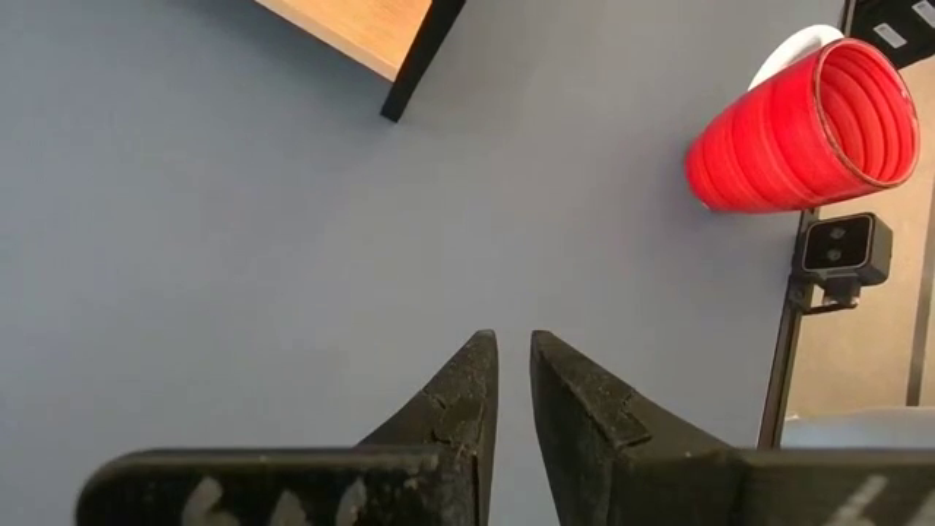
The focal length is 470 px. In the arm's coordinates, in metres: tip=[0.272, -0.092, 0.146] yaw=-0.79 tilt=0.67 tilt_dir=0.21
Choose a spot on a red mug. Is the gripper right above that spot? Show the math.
Red mug: pixel (804, 129)
Where the gripper would land: (379, 357)
Error right in the image ≈ 0.197 m
Error up in the image ≈ 0.116 m
Image right, in the arm's axes = (cos(yaw), sin(yaw)) = (cos(-0.79), sin(-0.79)) = (0.704, -0.710)
Image up, in the arm's axes = (-sin(yaw), cos(yaw)) = (0.710, 0.704)
Move = error right × image right + error up × image up = 0.197 × (0.704, -0.710) + 0.116 × (0.710, 0.704) = (0.221, -0.058) m
Goal = tip + move = (0.272, -0.092) + (0.221, -0.058) = (0.493, -0.150) m
Distance to move = √(0.221² + (-0.058)²) = 0.228 m
Lined up (within 0.02 m)? 0.228 ≥ 0.02, so no
